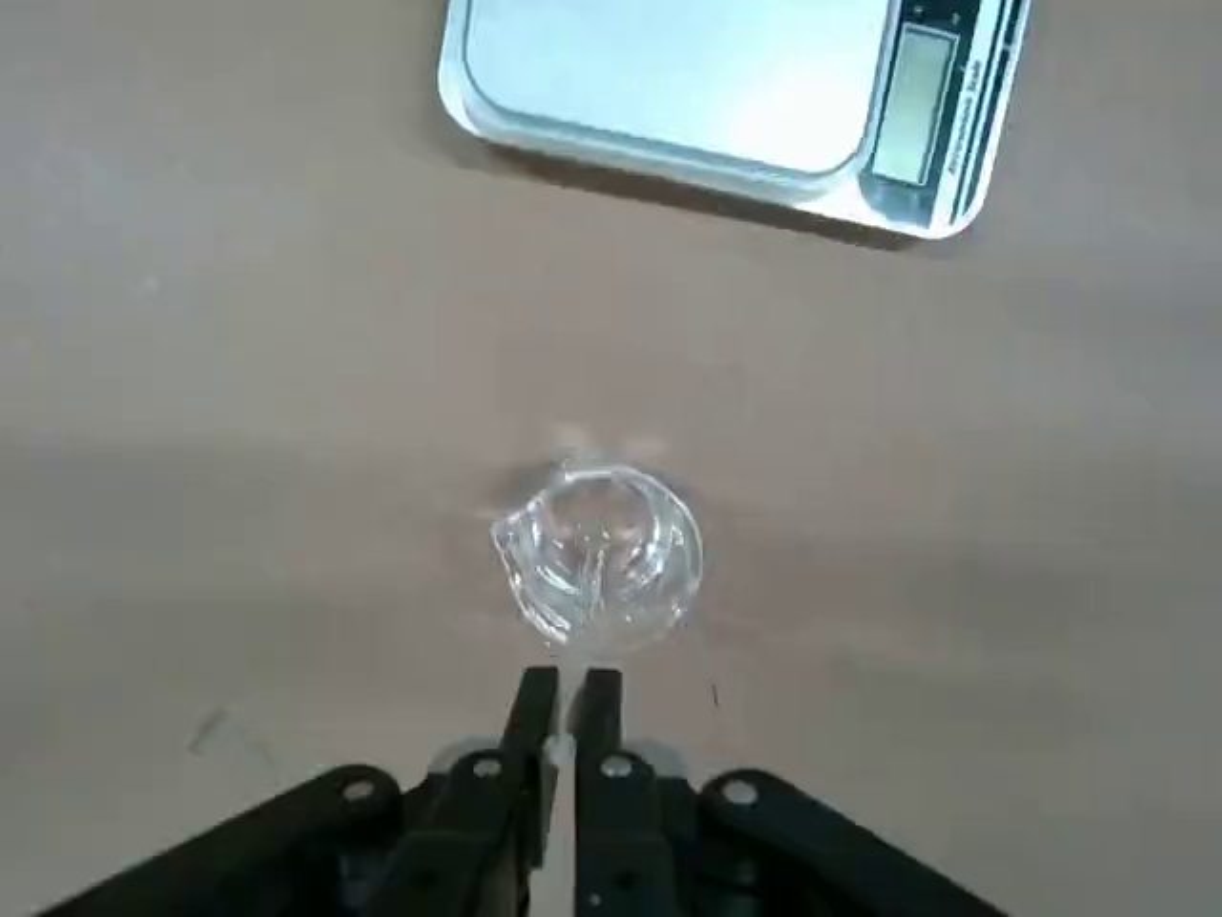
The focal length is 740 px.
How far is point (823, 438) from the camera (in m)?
0.301
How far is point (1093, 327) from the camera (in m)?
0.305
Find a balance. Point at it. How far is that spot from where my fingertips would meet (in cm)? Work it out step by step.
Where the fingertips would meet: at (575, 709), depth ≈ 15.6 cm
Balance: at (688, 75), depth ≈ 24.8 cm
Ahead = object depth - fingertip depth = 24.8 - 15.6 = 9.2 cm
Right of the fingertips ≈ 3.3 cm
Down from the fingertips ≈ -18.3 cm
Distance = sqrt(ahead^2 + right^2 + down^2) = sqrt(9.2^2 + 3.3^2 + (-18.3)^2) = 20.7 cm
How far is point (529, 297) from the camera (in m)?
0.285
